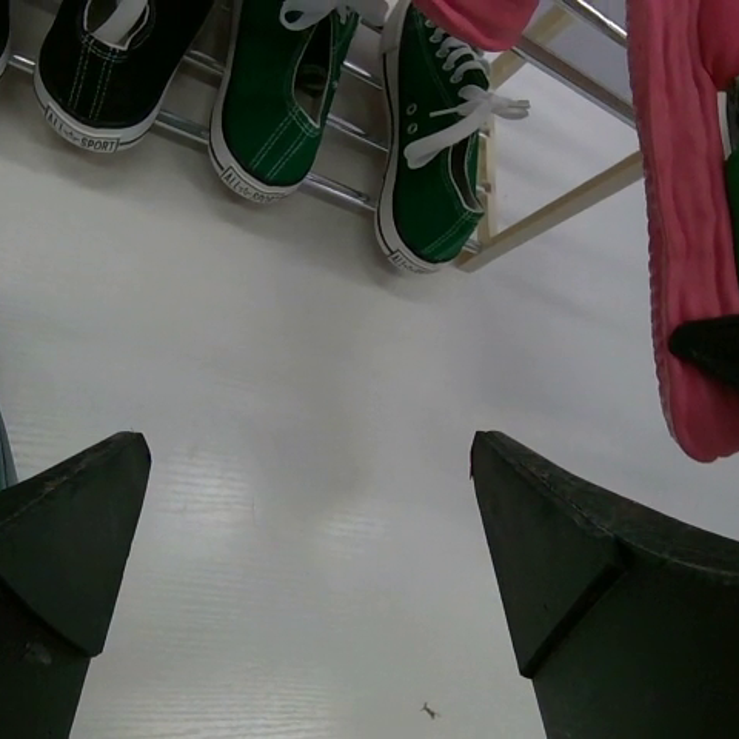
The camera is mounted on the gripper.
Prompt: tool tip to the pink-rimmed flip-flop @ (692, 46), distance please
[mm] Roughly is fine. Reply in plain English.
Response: The distance from the fingertips to the pink-rimmed flip-flop @ (692, 46) is 240mm.

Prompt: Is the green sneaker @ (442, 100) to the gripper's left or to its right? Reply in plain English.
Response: To grasp the green sneaker @ (442, 100), the jaws have to slide right.

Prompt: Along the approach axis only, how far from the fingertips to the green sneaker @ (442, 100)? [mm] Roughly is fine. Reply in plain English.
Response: Along where the gripper points, the separation between its tips and the green sneaker @ (442, 100) is 328mm.

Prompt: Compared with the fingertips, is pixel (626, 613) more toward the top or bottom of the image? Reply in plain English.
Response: Pixel (626, 613) is closer to the bottom edge than the fingertips.

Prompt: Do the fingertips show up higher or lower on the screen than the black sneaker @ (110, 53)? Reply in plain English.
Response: In the shot, the fingertips appear lower than the black sneaker @ (110, 53).

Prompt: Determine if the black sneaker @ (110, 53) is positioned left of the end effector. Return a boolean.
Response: True

